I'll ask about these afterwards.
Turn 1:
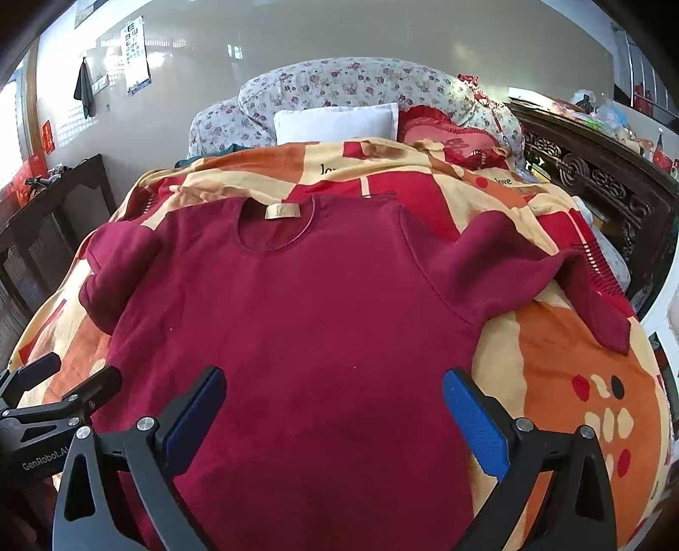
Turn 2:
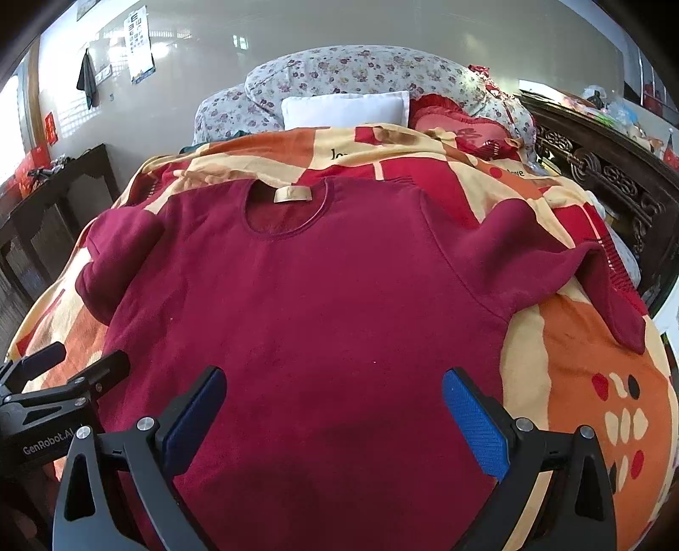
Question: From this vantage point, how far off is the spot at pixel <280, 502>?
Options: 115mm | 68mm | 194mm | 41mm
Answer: 115mm

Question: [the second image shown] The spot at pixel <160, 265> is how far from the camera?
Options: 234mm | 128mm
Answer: 234mm

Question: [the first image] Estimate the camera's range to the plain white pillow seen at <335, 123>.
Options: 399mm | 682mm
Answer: 682mm

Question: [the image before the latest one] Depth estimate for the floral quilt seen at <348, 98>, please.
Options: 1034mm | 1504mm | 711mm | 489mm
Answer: 711mm

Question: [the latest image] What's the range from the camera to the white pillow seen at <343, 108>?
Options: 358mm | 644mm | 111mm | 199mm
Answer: 644mm

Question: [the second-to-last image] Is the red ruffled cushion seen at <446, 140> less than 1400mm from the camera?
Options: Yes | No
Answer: Yes

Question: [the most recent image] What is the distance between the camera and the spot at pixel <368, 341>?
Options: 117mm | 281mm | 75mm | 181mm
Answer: 181mm

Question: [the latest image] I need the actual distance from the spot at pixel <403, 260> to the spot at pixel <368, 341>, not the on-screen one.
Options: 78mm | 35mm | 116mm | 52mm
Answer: 78mm

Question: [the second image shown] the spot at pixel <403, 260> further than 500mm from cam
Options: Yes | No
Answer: No

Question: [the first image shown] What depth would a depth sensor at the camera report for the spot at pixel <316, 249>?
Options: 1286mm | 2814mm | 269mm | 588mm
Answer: 269mm

